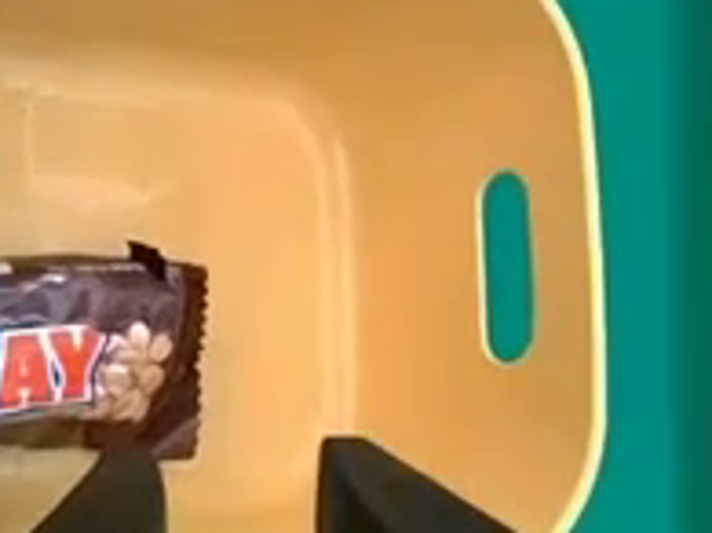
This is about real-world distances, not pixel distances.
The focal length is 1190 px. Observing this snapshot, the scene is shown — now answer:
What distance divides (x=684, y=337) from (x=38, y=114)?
0.165 meters

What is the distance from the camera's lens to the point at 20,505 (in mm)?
193

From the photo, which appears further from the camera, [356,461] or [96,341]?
[96,341]

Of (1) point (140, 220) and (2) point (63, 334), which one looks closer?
(2) point (63, 334)

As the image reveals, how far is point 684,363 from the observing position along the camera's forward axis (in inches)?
11.72

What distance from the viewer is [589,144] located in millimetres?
208

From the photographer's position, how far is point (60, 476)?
0.670 feet

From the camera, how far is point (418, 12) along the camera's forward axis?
0.702 ft

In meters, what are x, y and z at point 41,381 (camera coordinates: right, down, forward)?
(-0.050, 0.018, 0.182)

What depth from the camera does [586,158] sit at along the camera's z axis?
20.7cm

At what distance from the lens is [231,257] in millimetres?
231

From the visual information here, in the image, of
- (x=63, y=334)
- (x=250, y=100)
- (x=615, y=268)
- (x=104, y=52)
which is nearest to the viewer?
(x=63, y=334)

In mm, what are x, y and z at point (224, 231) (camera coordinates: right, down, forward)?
(-26, -7, 231)

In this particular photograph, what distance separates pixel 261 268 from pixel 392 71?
45 millimetres

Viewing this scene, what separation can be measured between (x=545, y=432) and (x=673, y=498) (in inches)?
3.87

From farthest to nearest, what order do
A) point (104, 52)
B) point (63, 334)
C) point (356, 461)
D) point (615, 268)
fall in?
point (615, 268) > point (104, 52) > point (63, 334) > point (356, 461)

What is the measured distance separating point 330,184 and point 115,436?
7.2cm

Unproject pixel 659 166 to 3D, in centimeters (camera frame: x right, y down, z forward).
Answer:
(7.0, -2.4, 30.2)

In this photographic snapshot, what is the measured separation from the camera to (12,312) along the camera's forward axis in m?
0.180

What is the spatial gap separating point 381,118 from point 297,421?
6.1 cm

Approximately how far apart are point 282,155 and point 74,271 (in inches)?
2.49

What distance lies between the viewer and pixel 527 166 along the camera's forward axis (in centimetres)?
21.5
